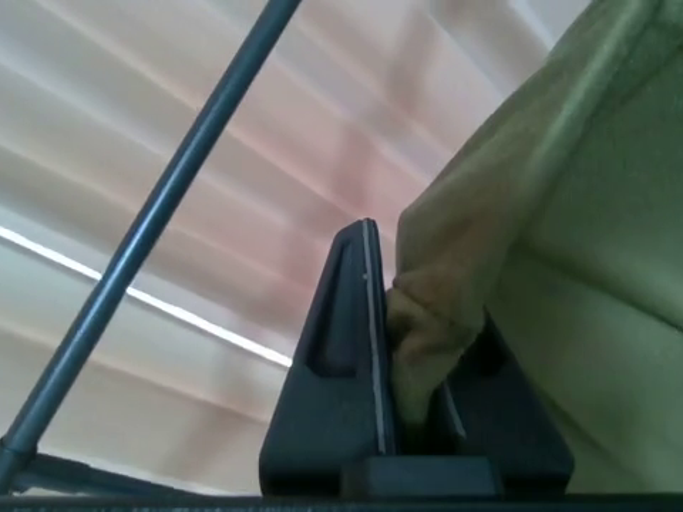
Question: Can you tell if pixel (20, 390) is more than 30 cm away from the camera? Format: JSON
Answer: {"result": true}

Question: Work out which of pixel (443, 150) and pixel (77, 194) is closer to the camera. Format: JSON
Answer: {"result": "pixel (77, 194)"}

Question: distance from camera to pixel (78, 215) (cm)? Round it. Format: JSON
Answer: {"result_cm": 52}

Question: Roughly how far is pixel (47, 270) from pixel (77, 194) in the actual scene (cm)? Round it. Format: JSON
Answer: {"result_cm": 9}

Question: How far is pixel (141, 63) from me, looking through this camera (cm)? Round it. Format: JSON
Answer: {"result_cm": 52}

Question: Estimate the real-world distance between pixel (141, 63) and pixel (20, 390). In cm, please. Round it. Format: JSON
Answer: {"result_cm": 39}

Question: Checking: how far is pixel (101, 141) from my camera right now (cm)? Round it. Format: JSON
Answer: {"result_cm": 52}

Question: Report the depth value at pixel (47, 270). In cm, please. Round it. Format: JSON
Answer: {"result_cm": 51}

